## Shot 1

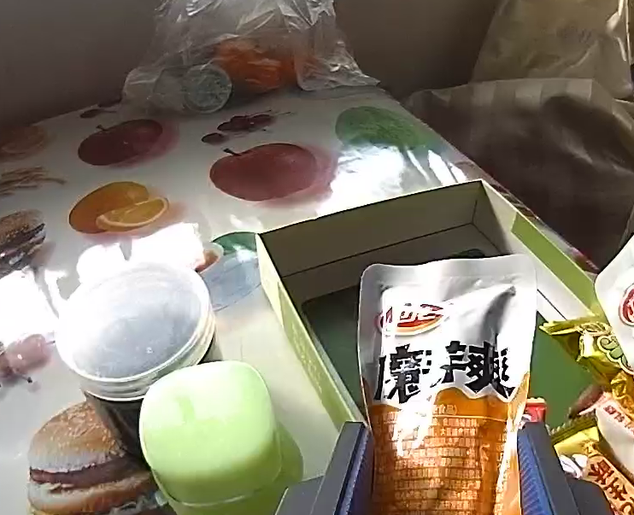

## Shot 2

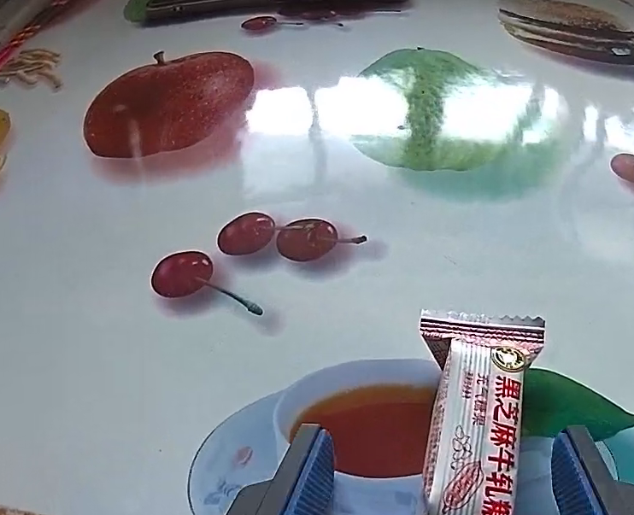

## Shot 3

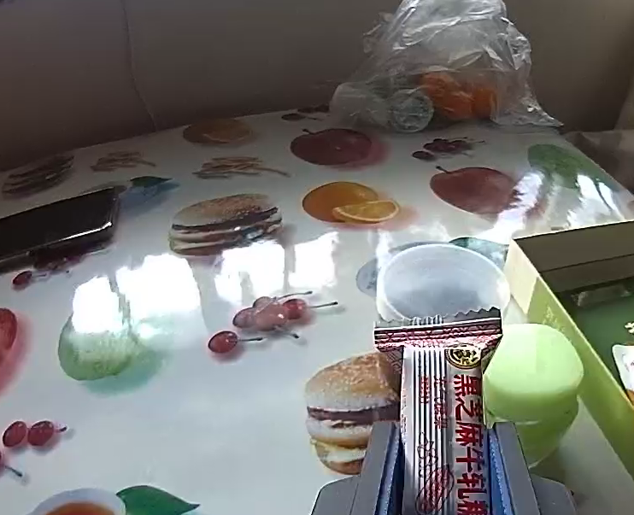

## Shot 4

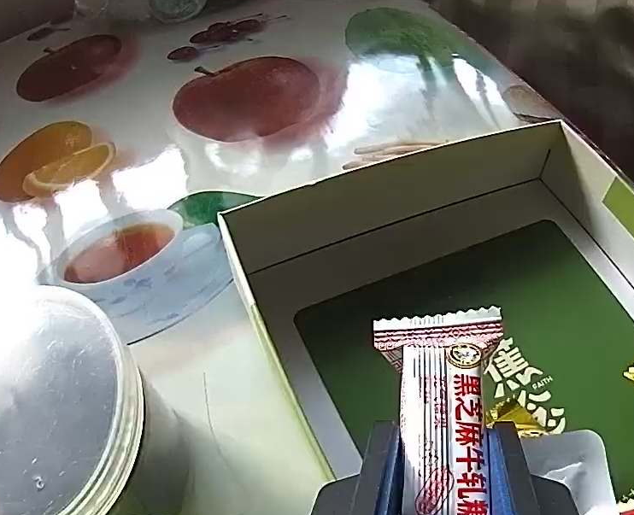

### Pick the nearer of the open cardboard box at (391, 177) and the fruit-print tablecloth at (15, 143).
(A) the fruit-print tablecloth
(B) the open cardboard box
(B)

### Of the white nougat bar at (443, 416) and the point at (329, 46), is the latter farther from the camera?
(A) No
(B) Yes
(B)

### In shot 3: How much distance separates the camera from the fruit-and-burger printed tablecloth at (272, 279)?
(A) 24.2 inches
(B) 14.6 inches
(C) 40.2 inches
(B)

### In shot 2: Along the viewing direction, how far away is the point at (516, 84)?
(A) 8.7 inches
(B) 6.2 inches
(A)

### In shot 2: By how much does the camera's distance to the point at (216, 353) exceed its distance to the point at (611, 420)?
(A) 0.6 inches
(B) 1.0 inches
(B)

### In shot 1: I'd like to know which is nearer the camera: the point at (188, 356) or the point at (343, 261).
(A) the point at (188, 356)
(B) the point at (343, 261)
(A)

